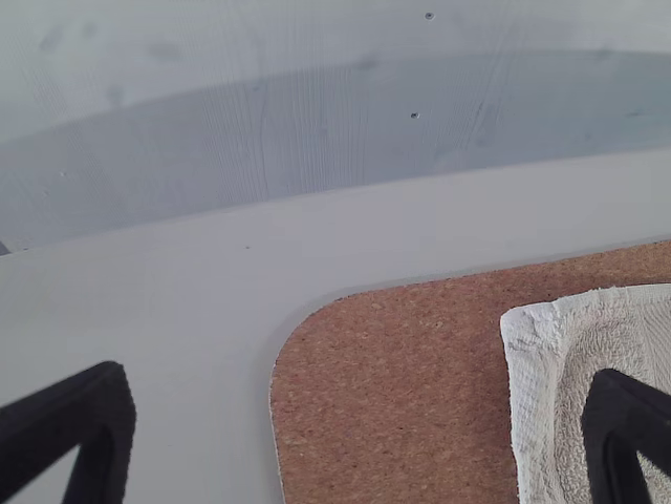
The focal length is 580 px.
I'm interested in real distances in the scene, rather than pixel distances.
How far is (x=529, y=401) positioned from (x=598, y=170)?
11.8cm

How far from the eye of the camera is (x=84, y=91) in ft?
1.592

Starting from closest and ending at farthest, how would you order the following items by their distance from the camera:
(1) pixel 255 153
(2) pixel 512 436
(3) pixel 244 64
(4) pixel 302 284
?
(2) pixel 512 436
(4) pixel 302 284
(3) pixel 244 64
(1) pixel 255 153

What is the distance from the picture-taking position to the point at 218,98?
53.9 centimetres

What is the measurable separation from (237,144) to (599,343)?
492 mm

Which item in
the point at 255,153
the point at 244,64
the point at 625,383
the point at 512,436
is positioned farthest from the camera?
the point at 255,153

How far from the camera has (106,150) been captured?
1.870 ft

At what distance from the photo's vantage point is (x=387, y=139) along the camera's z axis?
64.4cm

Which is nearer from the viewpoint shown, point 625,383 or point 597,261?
point 625,383

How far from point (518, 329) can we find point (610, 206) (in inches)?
3.18

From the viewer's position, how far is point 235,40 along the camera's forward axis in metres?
0.475

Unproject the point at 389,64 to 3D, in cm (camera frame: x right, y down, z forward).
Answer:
(2.7, -19.3, 53.7)

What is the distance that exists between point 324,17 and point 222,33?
0.300 ft

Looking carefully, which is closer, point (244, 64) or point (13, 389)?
point (13, 389)

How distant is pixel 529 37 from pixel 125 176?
0.473 m

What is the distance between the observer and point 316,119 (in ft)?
1.946

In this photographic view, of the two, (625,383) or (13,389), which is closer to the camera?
(625,383)

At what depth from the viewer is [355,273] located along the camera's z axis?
219mm

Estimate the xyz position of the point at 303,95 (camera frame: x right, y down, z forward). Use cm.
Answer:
(-5.8, -16.7, 55.7)

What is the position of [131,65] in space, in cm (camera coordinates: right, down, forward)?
(-21.5, -18.3, 47.2)

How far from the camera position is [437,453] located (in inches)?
7.37

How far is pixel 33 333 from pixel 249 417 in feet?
0.339

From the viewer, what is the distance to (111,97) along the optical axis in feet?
1.646
